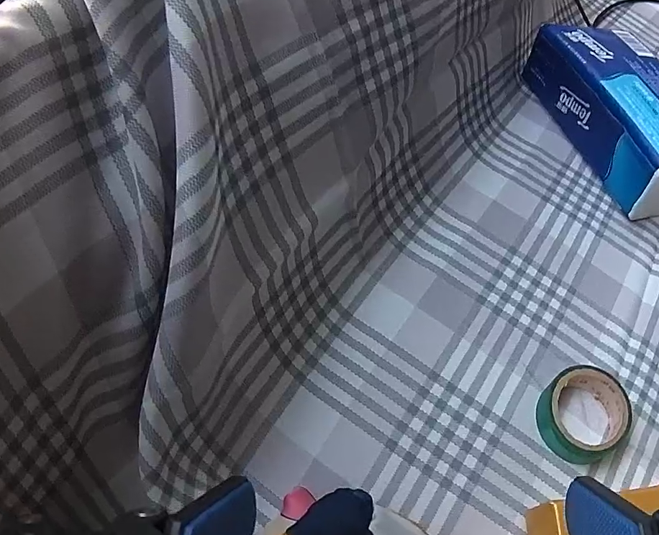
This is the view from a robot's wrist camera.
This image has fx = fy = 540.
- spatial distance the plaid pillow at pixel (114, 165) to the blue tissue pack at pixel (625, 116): 30 centimetres
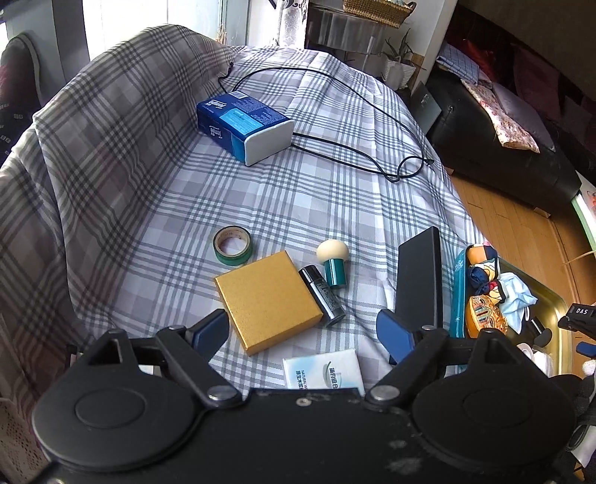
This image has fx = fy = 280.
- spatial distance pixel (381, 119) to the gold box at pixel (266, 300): 51 centimetres
